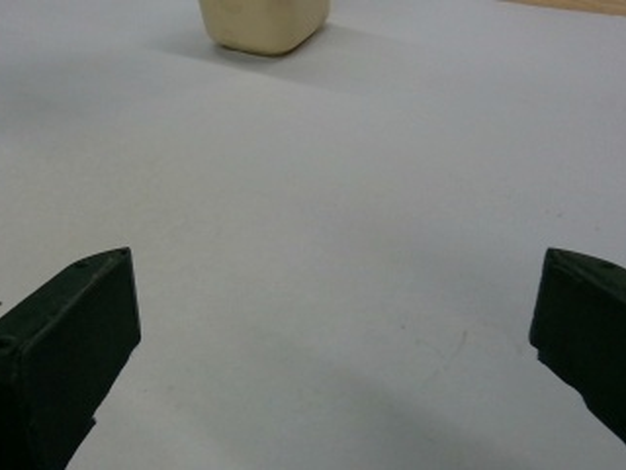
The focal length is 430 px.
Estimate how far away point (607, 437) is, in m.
0.12
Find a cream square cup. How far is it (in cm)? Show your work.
Location: (257, 26)
Endpoints: (206, 27), (317, 27)
Size in the image = 317 − 206 = 111 px
Physical size ≈ 8.4 cm
Distance from the camera = focal length × physical size / size in the image = 430 × 8.4 / 111 = 32.5 cm
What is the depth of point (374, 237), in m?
0.19
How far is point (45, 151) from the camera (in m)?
0.26
